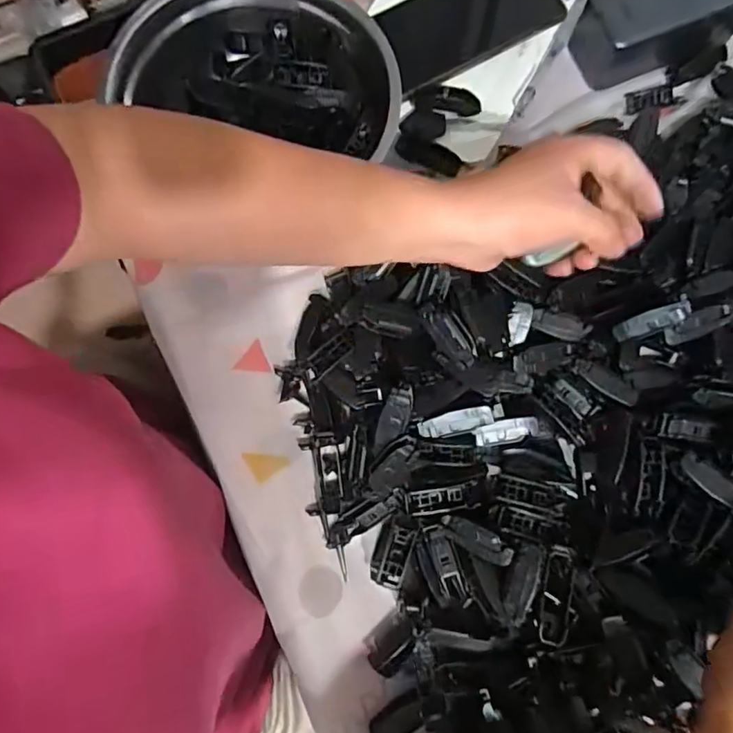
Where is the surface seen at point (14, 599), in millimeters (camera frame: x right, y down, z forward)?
(-116, 77, 180)

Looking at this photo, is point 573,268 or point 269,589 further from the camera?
point 269,589

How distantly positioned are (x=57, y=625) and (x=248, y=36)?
1.371ft

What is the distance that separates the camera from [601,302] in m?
0.379

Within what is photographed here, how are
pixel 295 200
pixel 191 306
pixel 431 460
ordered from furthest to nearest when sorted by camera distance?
pixel 191 306, pixel 431 460, pixel 295 200

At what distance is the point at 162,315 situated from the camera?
15.33 inches

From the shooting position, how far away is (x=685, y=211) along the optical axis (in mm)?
384

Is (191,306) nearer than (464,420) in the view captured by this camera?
No

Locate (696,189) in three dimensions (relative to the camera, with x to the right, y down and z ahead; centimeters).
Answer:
(24.3, -13.0, 39.4)

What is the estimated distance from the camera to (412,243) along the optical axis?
298 mm

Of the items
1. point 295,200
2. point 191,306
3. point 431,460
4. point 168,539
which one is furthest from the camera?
point 191,306

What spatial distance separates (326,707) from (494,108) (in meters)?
0.459

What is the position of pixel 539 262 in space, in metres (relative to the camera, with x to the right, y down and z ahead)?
(0.106, -0.063, 0.330)

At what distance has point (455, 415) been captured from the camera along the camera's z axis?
350mm

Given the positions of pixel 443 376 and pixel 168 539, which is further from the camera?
pixel 443 376

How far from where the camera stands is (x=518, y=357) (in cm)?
36.1

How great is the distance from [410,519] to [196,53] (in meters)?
0.398

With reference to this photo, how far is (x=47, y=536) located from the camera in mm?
195

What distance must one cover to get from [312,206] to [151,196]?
8.0cm

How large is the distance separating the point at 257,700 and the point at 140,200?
363mm

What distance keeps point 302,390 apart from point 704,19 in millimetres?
417

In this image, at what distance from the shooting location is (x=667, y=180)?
39.5cm

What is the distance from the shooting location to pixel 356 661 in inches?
14.11
